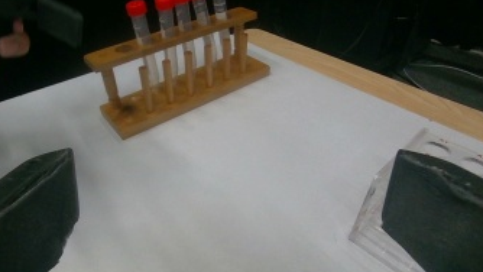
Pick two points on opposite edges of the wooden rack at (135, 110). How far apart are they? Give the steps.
Physical size ≈ 19.9 cm
Opposite edges: (108, 95), (247, 49)
Size in pixels = √((247 - 108)² + (95 - 49)²) = 146 px
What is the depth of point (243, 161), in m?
0.334
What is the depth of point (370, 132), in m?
0.355
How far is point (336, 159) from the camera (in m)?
0.326
